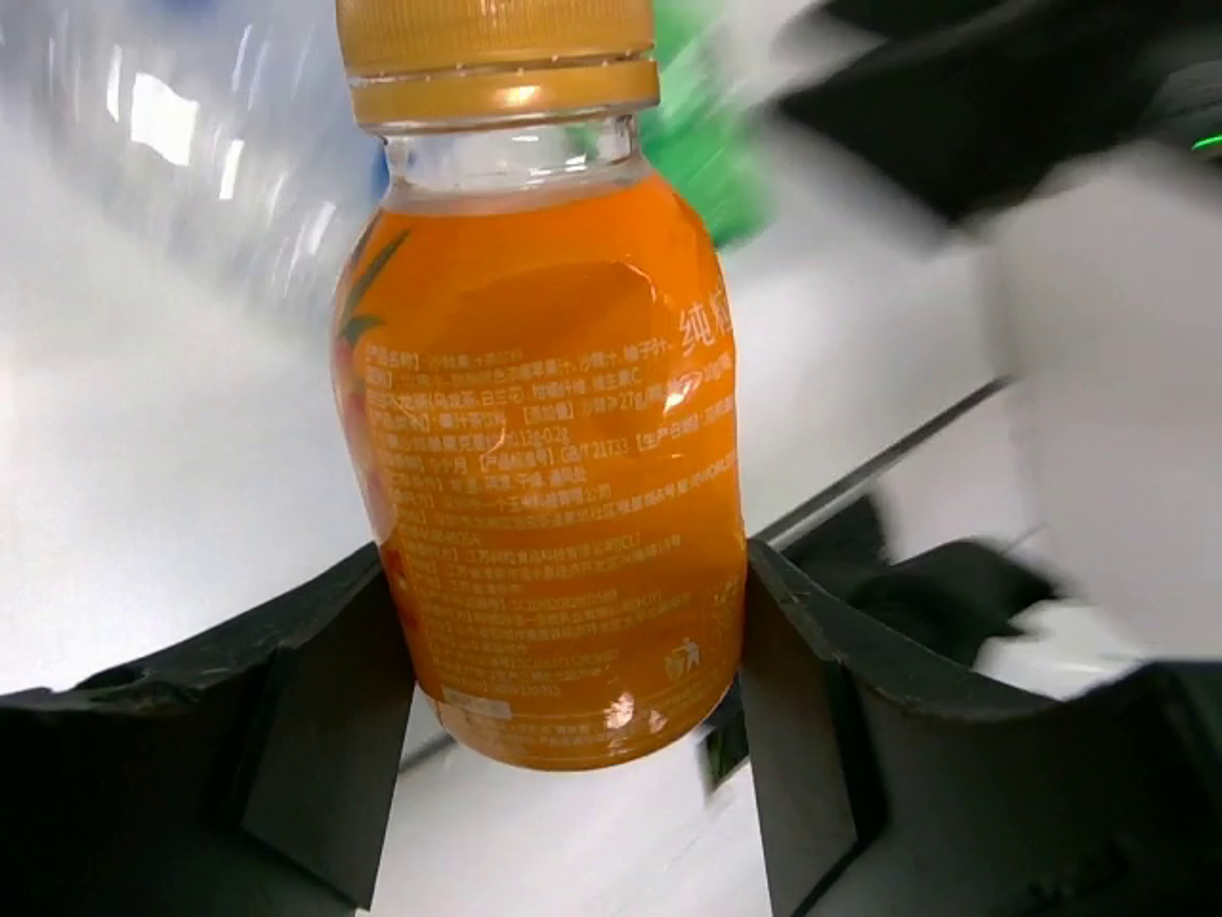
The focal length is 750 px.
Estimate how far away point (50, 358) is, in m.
0.269
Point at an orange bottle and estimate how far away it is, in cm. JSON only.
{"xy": [537, 339], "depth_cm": 8.2}
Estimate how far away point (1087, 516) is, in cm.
61.5
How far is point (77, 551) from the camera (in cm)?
27.5
